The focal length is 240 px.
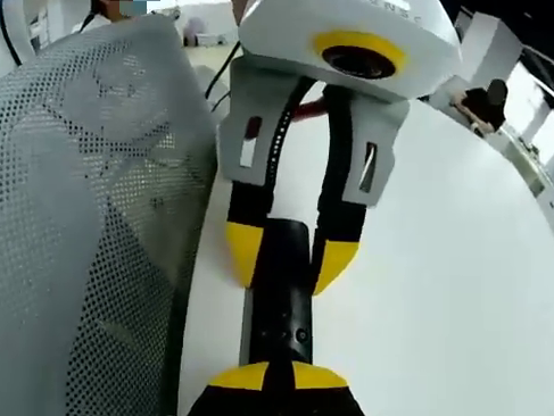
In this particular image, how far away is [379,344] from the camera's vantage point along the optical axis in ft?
0.474

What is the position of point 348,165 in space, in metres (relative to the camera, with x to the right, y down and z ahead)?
(0.039, -0.024, 0.128)

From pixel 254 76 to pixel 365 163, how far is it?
0.075 metres

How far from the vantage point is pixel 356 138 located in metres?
0.121

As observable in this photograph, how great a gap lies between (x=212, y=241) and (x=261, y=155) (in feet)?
0.273

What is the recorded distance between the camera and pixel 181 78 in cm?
19.9

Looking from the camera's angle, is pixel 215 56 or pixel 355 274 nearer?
pixel 355 274

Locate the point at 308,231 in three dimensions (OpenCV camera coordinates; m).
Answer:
(0.026, 0.019, 0.192)

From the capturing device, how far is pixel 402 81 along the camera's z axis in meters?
0.074

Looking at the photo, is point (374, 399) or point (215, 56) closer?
point (374, 399)

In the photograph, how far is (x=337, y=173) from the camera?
5.37 inches

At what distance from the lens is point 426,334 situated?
154 millimetres

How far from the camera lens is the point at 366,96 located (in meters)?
0.110

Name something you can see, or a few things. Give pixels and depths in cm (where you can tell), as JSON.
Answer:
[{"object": "person", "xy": [126, 0]}, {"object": "remote", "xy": [280, 318], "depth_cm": 13.7}]

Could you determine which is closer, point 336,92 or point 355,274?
point 336,92

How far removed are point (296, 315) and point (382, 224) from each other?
13.4 cm

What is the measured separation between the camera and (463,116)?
136.1 cm

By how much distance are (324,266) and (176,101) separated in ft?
0.648
